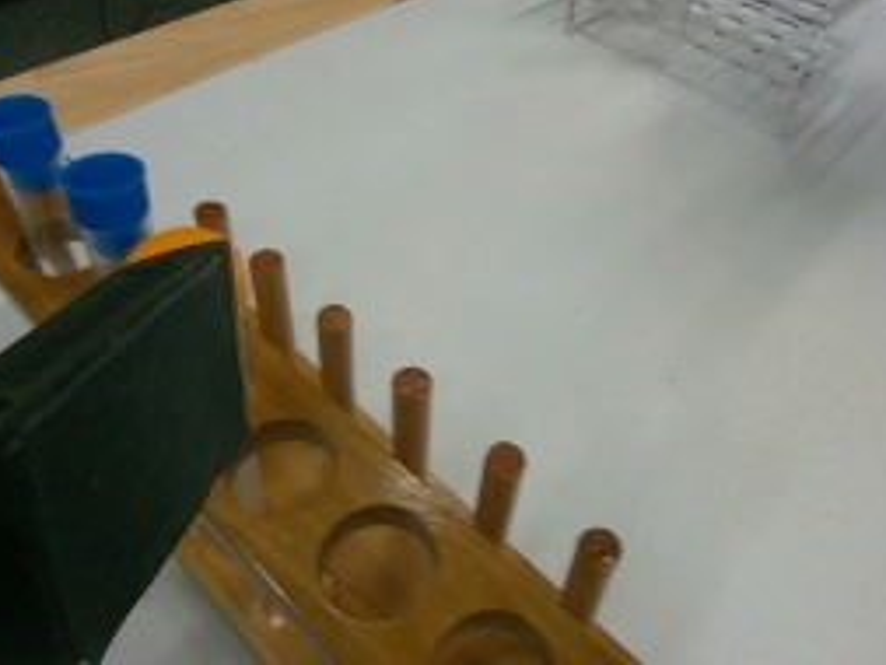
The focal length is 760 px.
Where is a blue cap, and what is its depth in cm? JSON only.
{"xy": [106, 194], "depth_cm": 15.7}
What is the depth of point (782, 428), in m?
0.280
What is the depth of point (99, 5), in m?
1.598
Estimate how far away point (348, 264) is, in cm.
31.5
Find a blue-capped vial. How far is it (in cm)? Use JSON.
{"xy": [15, 124], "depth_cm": 17.0}
